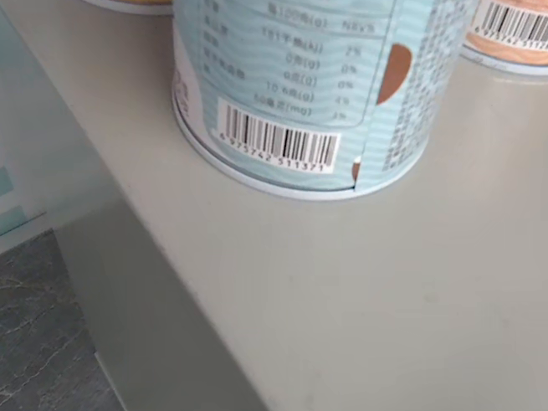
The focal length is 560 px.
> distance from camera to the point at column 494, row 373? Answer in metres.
Depth: 0.115m.
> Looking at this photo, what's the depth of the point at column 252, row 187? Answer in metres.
It's 0.143m away.
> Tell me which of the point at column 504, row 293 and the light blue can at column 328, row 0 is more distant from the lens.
That's the point at column 504, row 293.
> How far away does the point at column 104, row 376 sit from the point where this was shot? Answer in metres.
About 0.471m from the camera.
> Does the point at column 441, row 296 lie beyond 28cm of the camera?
Nope.
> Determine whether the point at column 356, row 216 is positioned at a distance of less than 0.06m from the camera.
Nope.
